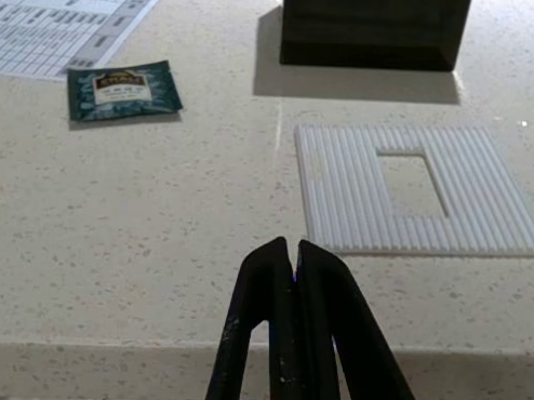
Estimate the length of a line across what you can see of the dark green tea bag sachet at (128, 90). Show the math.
Physical span ≈ 7.4 cm
Edges: (68, 96), (174, 86)
Span in pixels = √((174 − 68)² + (96 − 86)²) = 106 px
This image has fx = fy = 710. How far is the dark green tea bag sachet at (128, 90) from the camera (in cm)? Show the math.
Distance from the camera = focal length × physical span / span in pixels = 710 × 7.4 / 106 = 49.6 cm
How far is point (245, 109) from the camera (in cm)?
48.6
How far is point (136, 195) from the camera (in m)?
0.408
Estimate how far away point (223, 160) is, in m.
0.435
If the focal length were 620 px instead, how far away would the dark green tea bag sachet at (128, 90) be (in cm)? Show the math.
Distance from the camera = focal length × physical span / span in pixels = 620 × 7.4 / 106 = 43.3 cm
